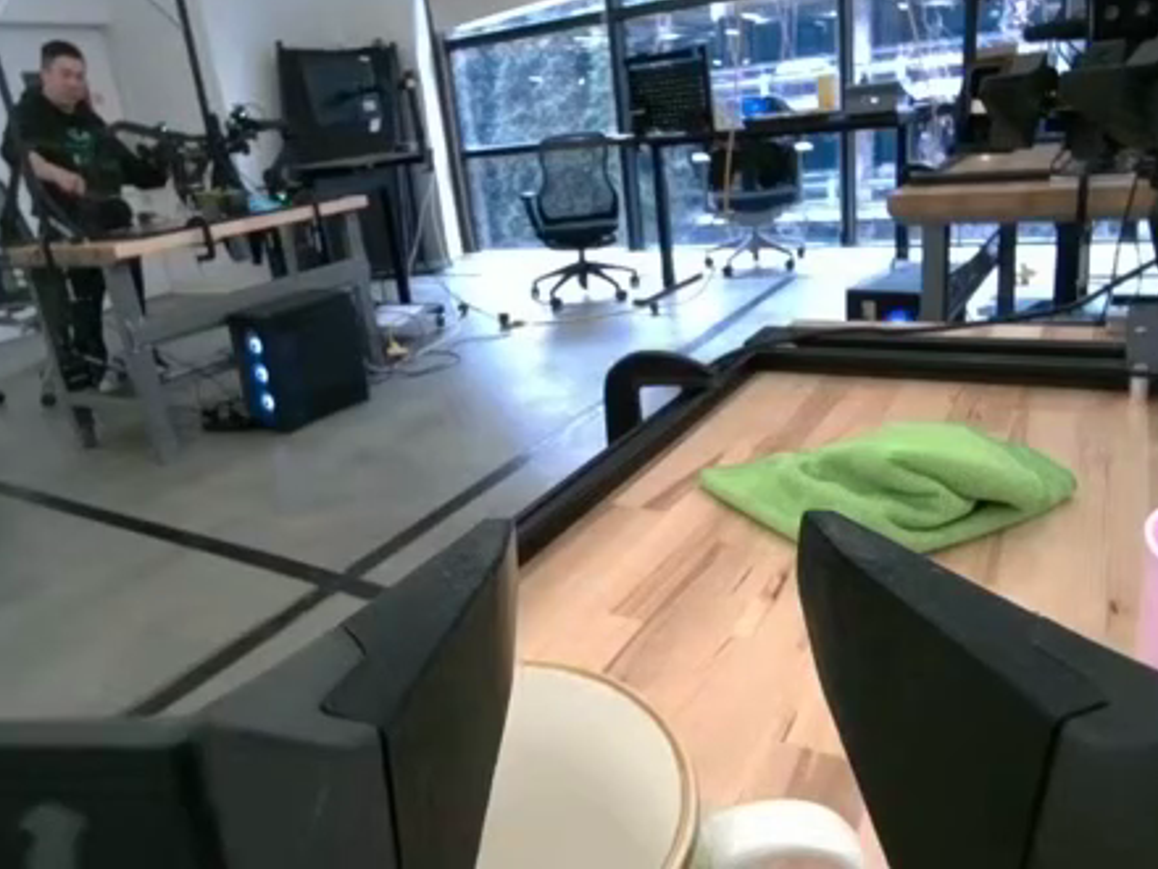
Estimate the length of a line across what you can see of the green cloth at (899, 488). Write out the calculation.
Actual size ≈ 21.8 cm
Endpoints: (706, 488), (1075, 488)
Apparent size = 1075 - 706 = 369 px
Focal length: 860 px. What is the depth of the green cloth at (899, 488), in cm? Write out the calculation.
Depth = focal length · actual size / apparent size = 860 · 21.8 / 369 = 50.8 cm
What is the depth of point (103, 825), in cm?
3.6
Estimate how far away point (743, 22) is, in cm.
466.7
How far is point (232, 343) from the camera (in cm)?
344.0
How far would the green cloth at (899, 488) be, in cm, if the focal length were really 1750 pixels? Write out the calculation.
Depth = focal length · actual size / apparent size = 1750 · 21.8 / 369 = 103.4 cm
